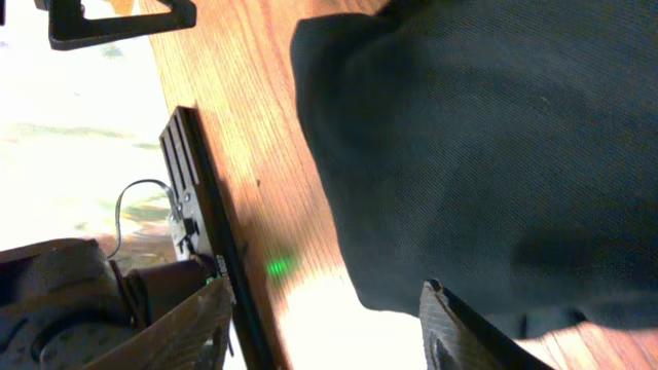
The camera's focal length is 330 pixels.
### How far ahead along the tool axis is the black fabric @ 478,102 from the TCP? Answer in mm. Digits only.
95

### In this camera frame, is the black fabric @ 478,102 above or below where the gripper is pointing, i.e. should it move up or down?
up

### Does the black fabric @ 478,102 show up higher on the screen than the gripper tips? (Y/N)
Y.

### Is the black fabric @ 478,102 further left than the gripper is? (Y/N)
N.

